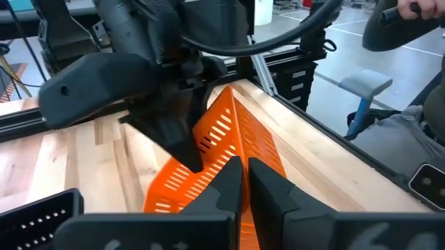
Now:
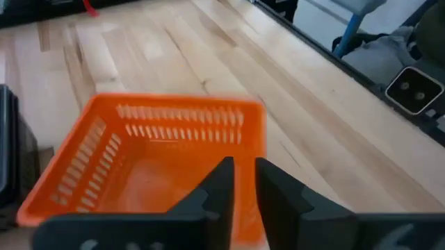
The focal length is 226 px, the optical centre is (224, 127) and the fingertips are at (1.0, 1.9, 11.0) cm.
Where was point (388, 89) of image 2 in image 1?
[411, 182]
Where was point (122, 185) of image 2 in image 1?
out of view
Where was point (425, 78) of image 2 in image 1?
[443, 174]
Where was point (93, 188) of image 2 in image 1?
out of view
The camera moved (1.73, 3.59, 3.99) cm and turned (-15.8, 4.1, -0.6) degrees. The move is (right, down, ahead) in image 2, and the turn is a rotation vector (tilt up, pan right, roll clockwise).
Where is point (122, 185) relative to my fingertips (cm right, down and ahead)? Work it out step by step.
Same point in image 1: out of view, so can't triangulate
Depth ≈ 20.9 cm
Right of the camera ≈ -9.6 cm
Down from the camera ≈ 5.4 cm
Offset = (right, down, depth) − fingertips = (-9.6, 5.4, 20.9) − (1.0, 1.9, 11.0) = (-10.6, 3.5, 9.9) cm
Between the fingers? no
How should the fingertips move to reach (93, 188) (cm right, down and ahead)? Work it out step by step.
Same point in image 1: out of view, so can't triangulate
Depth ≈ 19.0 cm
Right of the camera = (x − centre x) × depth / focal length = (93 − 224) × 19.0 / 226 = -11.0 cm
Down from the camera = (y − centre y) × depth / focal length = (188 − 127) × 19.0 / 226 = 5.1 cm
Offset = (right, down, depth) − fingertips = (-11.0, 5.1, 19.0) − (1.0, 1.9, 11.0) = (-12.0, 3.2, 8.0) cm
Between the fingers? no
